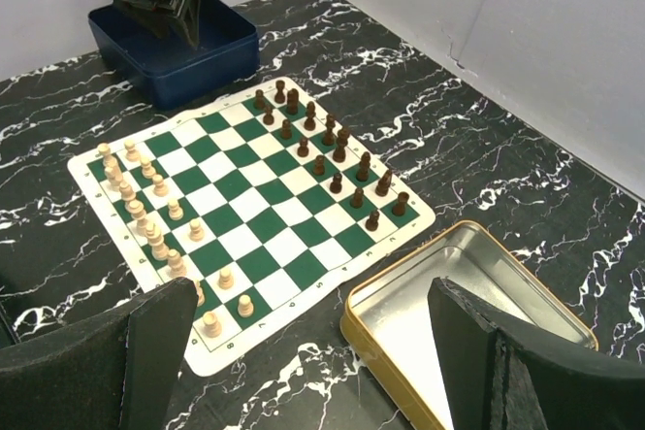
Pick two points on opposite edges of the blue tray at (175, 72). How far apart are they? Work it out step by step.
True span ≈ 23.2 cm
Edges: (103, 60), (258, 50)
Span in pixels = √((258 - 103)² + (60 - 50)²) = 155 px
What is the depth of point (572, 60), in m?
0.589
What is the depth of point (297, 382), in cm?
40.0
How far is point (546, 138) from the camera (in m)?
0.644
